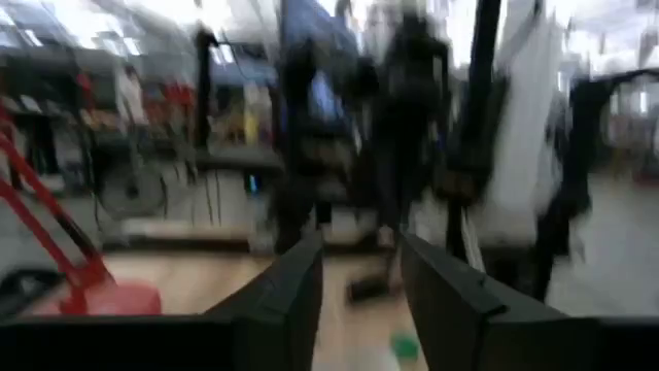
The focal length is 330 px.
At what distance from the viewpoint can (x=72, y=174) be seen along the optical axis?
3.52 meters

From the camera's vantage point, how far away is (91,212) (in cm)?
311.4

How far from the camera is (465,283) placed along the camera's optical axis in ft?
0.23

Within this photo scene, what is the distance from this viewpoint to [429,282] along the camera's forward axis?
81 millimetres

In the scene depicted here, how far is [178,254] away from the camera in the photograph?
0.70m

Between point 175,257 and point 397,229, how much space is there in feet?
1.85

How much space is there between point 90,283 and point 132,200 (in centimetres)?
325.5

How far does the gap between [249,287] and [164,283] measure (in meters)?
0.60

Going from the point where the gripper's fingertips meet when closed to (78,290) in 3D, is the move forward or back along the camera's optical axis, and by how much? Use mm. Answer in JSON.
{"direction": "forward", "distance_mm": 325}

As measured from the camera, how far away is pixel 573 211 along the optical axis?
725 mm

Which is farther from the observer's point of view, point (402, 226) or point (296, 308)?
point (402, 226)

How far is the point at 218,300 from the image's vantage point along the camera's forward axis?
0.54m

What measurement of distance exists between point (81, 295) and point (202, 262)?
241 millimetres

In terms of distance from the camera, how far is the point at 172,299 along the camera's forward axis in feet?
1.76

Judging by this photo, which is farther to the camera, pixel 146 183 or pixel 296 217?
pixel 146 183

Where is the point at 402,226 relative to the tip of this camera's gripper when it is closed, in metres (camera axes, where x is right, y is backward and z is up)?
(0.048, -0.169, -0.012)

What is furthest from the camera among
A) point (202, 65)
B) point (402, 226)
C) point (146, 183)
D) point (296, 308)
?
point (146, 183)

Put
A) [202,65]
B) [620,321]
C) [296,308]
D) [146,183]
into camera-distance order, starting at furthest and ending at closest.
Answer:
[146,183] > [202,65] > [296,308] > [620,321]

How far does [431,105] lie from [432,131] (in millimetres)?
24

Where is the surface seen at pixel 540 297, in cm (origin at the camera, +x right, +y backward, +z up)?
(48.6, -77.2, -25.3)

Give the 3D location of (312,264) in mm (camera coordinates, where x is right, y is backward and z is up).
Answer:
(-5, -83, -19)

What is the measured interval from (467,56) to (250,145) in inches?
35.32

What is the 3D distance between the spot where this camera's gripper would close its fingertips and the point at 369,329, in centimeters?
43.2

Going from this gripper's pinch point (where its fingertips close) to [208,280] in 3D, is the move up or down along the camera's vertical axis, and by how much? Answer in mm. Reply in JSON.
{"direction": "down", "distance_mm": 146}

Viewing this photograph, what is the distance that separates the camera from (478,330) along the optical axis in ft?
0.20

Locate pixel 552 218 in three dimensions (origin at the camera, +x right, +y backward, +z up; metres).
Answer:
(0.499, -0.749, -0.068)

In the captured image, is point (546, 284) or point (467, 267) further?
point (546, 284)
